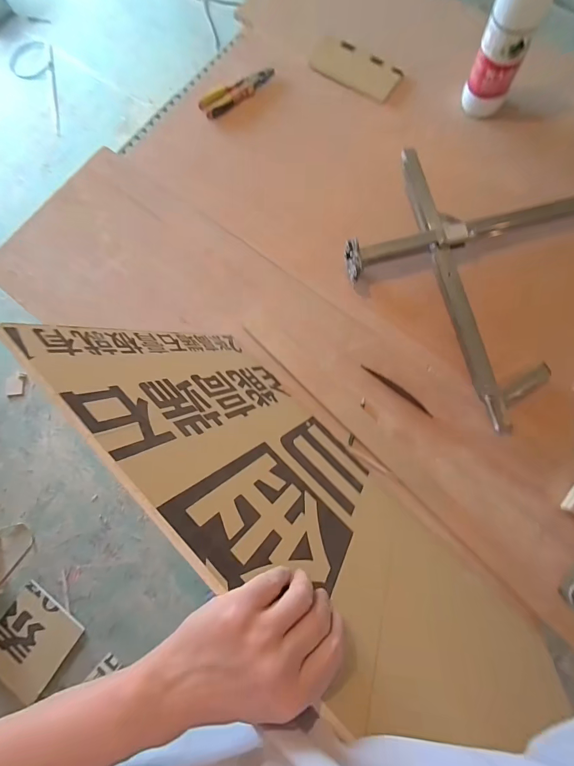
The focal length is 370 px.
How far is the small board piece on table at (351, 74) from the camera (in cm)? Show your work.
Opposite edges: (314, 49), (394, 89)
Actual size across the line of sight ≈ 20.7 cm
Size in pixels = √((394 - 314)² + (89 - 49)²) = 89 px
Depth = focal length · actual size / size in pixels = 370 · 20.7 / 89 = 86.1 cm
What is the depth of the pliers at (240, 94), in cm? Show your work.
Opposite edges: (203, 112), (274, 69)
Actual size across the line of sight ≈ 19.2 cm
Size in pixels = √((274 - 203)² + (112 - 69)²) = 83 px
Depth = focal length · actual size / size in pixels = 370 · 19.2 / 83 = 85.6 cm
